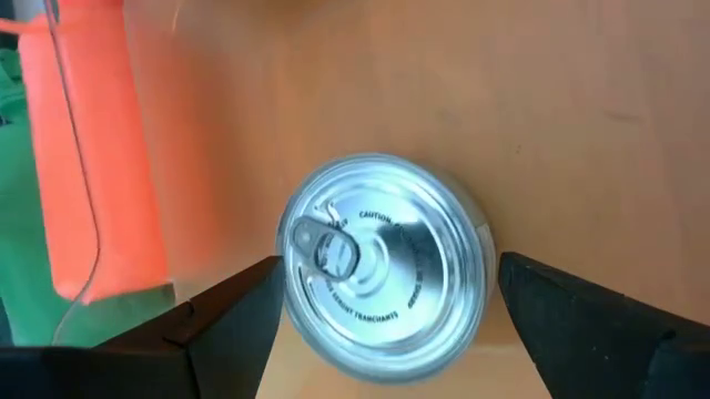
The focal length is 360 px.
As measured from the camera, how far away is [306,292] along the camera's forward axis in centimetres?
12.4

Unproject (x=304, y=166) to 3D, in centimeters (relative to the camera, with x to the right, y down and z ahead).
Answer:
(-2.7, -1.9, 18.5)

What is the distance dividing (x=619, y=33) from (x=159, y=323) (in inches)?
6.12

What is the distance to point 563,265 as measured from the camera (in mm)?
130

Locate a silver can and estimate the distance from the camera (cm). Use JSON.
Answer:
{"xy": [377, 238], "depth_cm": 11.3}

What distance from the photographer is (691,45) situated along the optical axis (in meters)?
0.11

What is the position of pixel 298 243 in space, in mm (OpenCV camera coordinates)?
(-20, 14, 124)

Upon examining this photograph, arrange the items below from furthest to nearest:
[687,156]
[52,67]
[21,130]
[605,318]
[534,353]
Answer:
[21,130] → [52,67] → [687,156] → [534,353] → [605,318]

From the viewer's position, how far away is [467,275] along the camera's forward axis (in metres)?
0.10

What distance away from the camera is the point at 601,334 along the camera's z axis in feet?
0.22

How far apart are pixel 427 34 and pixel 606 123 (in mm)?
76

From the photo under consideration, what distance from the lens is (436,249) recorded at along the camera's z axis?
106 millimetres

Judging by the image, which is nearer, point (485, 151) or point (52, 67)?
point (485, 151)

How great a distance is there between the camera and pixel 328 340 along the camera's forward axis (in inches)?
4.80

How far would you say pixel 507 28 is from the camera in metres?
0.13

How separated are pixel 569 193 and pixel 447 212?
55 mm

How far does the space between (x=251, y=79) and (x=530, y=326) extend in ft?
0.59

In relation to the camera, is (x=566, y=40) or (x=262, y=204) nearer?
(x=566, y=40)
